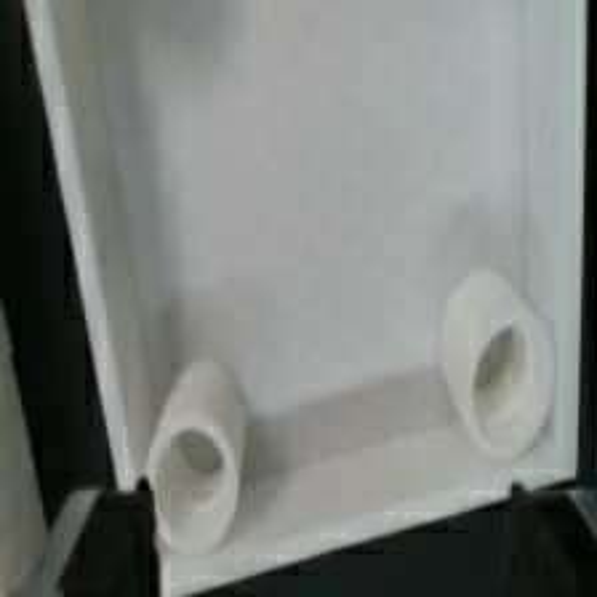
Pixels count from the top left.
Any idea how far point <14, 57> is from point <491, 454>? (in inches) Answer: 7 inches
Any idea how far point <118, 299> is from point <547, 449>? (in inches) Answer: 6 inches
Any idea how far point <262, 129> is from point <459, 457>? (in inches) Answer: 4 inches
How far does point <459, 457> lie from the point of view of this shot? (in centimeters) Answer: 16 centimeters
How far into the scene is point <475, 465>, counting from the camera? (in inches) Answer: 6 inches
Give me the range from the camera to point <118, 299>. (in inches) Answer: 6 inches
